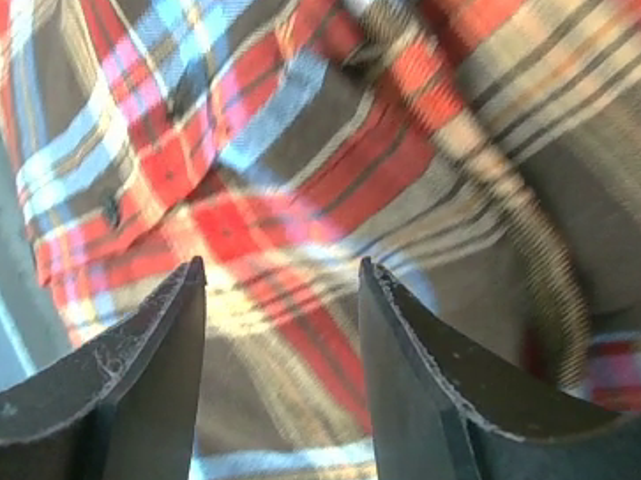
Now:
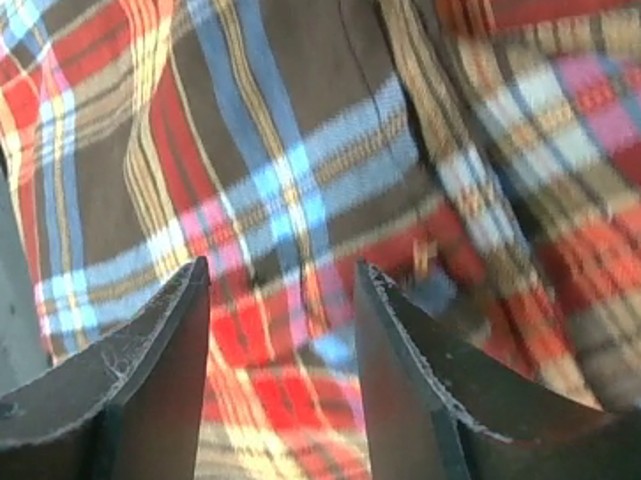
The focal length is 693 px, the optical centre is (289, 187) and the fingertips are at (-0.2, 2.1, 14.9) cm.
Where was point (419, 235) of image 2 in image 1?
[301, 17]
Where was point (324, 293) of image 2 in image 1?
[224, 102]
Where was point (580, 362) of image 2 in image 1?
[475, 115]
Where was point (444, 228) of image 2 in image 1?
[323, 4]
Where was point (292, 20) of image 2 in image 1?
out of view
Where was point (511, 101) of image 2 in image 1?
out of view
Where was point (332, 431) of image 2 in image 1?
[274, 252]
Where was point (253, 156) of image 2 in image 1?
out of view
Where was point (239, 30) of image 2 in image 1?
out of view
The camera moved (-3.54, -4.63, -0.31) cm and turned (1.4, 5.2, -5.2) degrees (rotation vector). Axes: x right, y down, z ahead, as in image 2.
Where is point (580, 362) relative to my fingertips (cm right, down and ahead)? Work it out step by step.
Match in image 1: (475, 115)
Lens distortion: small
Corrected for the turn = (475, 115) rotated by (-1.4, -5.2, 5.2) degrees = (414, 147)
Disparity in y = 147 - 362 = -215 px
Pixels from centre = 147 - 187 = -40 px
Depth = (focal length * move down - pixels from centre * move ahead) / disparity = (693 * (-4.63) - (-40) * (-0.31)) / (-215) = (-3208.59 - 12.4) / (-215) = -3220.99 / (-215) = 15.0 cm
Right of the camera = (x - centre x) * depth / focal length = (580 - 289) * 15.0 / 693 = 6.3 cm
Down from the camera = (y - centre y) * depth / focal length = (362 - 187) * 15.0 / 693 = 3.8 cm
From the fingertips = (right, down, depth) - fingertips = (6.3, 3.8, 15.0) - (-0.2, 2.1, 14.9) = (6.5, 1.7, 0.1) cm
Between the fingers? no
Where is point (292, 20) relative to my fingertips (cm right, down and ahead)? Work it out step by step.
Match in image 1: out of view, so can't triangulate
Depth by eye ≈ 16.1 cm
Right of the camera = (x - centre x) * depth / focal length = (292 - 289) * 16.1 / 693 = 0.1 cm
Down from the camera = (y - centre y) * depth / focal length = (20 - 187) * 16.1 / 693 = -3.9 cm
From the fingertips = (right, down, depth) - fingertips = (0.1, -3.9, 16.1) - (-0.2, 2.1, 14.9) = (0.3, -6.0, 1.2) cm
Between the fingers? no
